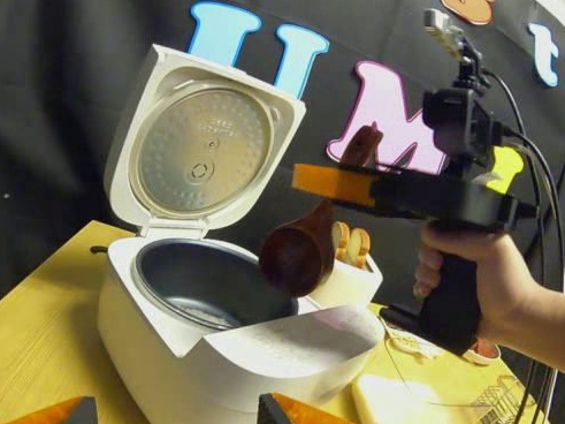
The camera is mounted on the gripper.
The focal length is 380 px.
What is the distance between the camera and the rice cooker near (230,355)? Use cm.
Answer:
23.4
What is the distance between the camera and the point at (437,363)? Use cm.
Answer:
71.1
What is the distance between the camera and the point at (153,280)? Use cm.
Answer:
43.0
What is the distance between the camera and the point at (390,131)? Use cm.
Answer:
88.2
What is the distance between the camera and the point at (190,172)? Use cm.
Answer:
44.5
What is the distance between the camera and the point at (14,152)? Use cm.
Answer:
66.6
